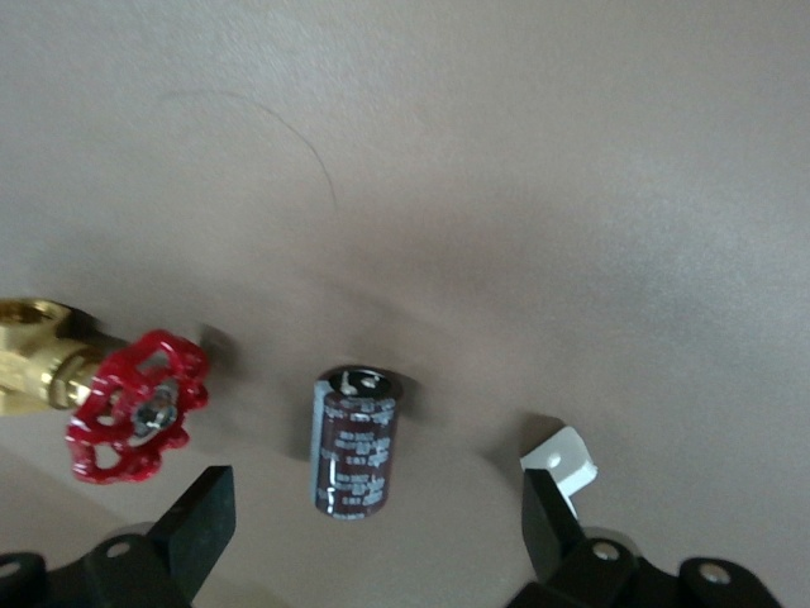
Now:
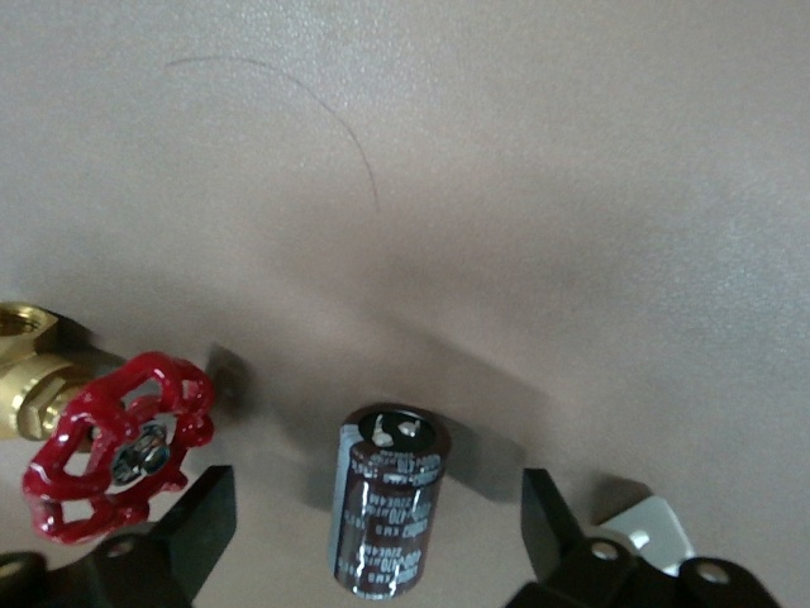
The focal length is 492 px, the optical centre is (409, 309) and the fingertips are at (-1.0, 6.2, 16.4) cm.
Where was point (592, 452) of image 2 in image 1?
[516, 395]
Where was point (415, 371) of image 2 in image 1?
[372, 337]
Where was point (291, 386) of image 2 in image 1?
[272, 355]
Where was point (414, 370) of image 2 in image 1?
[371, 336]
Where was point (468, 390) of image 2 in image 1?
[415, 350]
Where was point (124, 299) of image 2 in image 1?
[127, 291]
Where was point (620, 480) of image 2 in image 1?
[539, 416]
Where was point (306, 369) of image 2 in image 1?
[284, 340]
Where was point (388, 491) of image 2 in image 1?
[355, 428]
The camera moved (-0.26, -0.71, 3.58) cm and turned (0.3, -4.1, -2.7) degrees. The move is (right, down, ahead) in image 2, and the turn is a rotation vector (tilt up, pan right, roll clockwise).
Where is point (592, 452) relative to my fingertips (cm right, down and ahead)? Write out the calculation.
In image 1: (516, 395)
Lens distortion: small
Without the rotation = (516, 395) rotated by (-0.3, 4.1, 2.7) degrees = (549, 405)
Disparity in y = 405 - 452 = -47 px
Pixels from centre = 405 - 309 = 96 px
Depth = (focal length * move down - pixels from centre * move ahead) / disparity = (492 * (-0.71) - 96 * 3.58) / (-47) = (-349.32 - 343.68) / (-47) = -693 / (-47) = 14.7 cm
Right of the camera = (x - centre x) * depth / focal length = (592 - 409) * 14.7 / 492 = 5.5 cm
Down from the camera = (y - centre y) * depth / focal length = (452 - 309) * 14.7 / 492 = 4.3 cm
From the fingertips = (right, down, depth) - fingertips = (5.5, 4.3, 14.7) - (-1.0, 6.2, 16.4) = (6.5, -1.9, -1.7) cm
Is that point where the fingertips would close? no
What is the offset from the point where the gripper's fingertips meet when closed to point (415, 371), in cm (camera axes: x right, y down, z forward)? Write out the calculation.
In image 1: (372, 337)
Lens distortion: small
Without the rotation = (372, 337) rotated by (-0.3, 4.1, 2.7) degrees = (406, 339)
Disparity in y = 339 - 371 = -32 px
Pixels from centre = 339 - 309 = 30 px
Depth = (focal length * move down - pixels from centre * move ahead) / disparity = (492 * (-0.71) - 30 * 3.58) / (-32) = (-349.32 - 107.4) / (-32) = -456.72 / (-32) = 14.3 cm
Right of the camera = (x - centre x) * depth / focal length = (415 - 409) * 14.3 / 492 = 0.2 cm
Down from the camera = (y - centre y) * depth / focal length = (371 - 309) * 14.3 / 492 = 1.8 cm
From the fingertips = (right, down, depth) - fingertips = (0.2, 1.8, 14.3) - (-1.0, 6.2, 16.4) = (1.2, -4.4, -2.1) cm
Is that point where the fingertips would close? no
